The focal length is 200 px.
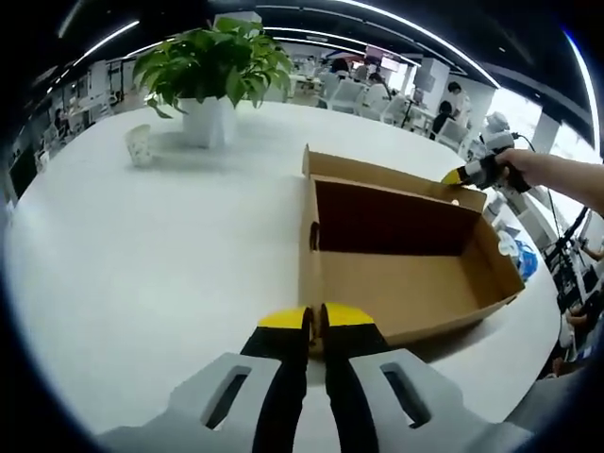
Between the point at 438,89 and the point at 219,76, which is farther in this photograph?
the point at 438,89

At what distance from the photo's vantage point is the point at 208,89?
0.953 ft

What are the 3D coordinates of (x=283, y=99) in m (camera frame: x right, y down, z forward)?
(-0.401, -1.797, 2.594)

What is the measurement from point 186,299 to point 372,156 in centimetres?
52.4

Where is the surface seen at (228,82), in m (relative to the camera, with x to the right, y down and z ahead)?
(-0.133, -0.223, 0.250)

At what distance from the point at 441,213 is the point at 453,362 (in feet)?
0.67

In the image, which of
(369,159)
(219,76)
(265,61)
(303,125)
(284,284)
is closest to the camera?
(284,284)

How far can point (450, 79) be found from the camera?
12.927 feet

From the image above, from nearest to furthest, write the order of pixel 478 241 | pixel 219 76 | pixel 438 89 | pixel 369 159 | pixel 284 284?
pixel 284 284
pixel 478 241
pixel 219 76
pixel 369 159
pixel 438 89

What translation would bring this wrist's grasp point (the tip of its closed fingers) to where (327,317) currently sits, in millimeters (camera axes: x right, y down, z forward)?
(11, -1, -31)

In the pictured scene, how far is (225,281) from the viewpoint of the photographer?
19.8 centimetres

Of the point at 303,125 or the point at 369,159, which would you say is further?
the point at 303,125

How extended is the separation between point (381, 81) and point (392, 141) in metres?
2.41

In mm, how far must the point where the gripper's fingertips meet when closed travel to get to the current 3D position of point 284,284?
92

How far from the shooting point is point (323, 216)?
0.23 metres

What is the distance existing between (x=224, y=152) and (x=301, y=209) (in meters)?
0.24

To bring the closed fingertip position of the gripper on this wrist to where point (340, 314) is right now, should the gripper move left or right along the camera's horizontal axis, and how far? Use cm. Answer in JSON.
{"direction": "right", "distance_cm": 1.8}

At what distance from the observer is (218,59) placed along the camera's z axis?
0.827ft

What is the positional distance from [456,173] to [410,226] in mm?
179

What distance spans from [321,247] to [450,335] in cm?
21.6

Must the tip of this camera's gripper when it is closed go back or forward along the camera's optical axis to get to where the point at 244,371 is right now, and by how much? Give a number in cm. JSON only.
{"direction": "back", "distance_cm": 7.2}

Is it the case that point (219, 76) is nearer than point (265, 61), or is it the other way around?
point (219, 76)

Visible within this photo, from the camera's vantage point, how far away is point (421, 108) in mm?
3145

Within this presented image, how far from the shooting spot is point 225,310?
17.4cm

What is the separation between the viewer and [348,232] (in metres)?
0.24

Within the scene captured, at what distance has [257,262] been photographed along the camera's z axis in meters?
0.22

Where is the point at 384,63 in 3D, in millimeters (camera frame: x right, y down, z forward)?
(1196, -2518, 2336)
